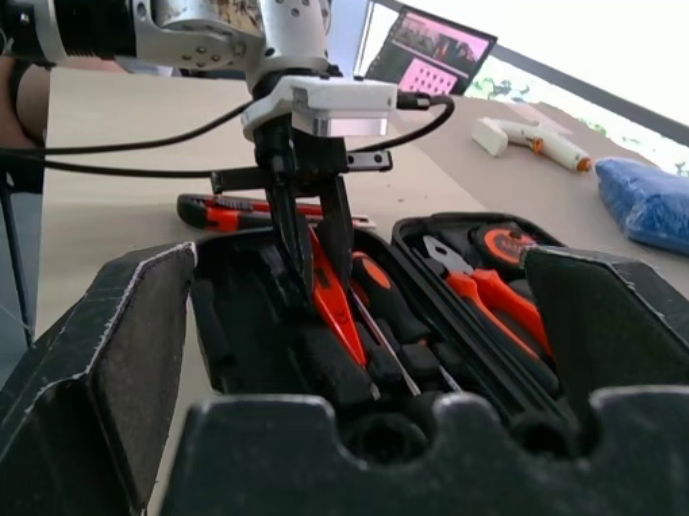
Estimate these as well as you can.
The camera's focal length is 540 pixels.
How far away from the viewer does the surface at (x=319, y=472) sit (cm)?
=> ~4.5 cm.
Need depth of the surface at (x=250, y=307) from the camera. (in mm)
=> ~317 mm.
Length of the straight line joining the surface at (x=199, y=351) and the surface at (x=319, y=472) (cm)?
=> ~25.6 cm.
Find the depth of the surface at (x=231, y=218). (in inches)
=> ~15.1 in.
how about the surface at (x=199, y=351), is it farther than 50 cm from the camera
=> Nope.
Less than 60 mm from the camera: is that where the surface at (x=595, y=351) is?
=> Nope.
